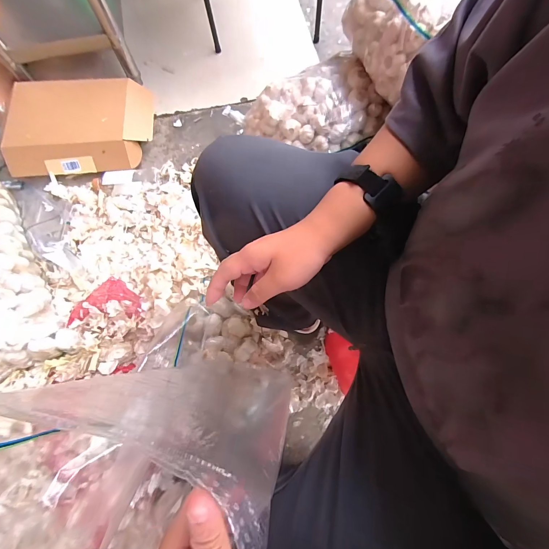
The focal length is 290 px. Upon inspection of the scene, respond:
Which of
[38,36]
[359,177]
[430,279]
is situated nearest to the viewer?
[430,279]

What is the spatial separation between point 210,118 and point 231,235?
2.638ft

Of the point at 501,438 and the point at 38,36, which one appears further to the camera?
the point at 38,36

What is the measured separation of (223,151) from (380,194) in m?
0.207

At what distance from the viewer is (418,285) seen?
23.5 cm

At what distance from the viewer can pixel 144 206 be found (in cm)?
88.9

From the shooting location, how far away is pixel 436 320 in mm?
216

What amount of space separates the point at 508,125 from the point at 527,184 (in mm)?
40

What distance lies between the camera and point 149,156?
96.4 cm

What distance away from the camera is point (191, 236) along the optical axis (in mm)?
827

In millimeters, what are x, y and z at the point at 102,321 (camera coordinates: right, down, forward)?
(-423, 117, 714)

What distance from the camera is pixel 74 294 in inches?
30.75

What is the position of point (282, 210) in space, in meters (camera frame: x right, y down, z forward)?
(0.011, -0.078, 0.349)

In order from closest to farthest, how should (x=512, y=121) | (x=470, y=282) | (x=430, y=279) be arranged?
(x=512, y=121) < (x=470, y=282) < (x=430, y=279)

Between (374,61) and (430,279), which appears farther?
(374,61)

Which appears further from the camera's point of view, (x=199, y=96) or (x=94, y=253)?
(x=199, y=96)

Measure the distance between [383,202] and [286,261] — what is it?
11.7 centimetres

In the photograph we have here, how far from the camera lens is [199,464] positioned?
21.1cm

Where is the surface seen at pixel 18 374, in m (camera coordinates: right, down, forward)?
(-0.583, 0.227, 0.663)

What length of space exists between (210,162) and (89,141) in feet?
2.397

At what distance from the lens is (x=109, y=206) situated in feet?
2.874

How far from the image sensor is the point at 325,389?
0.676 metres

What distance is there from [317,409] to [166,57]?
4.222 feet
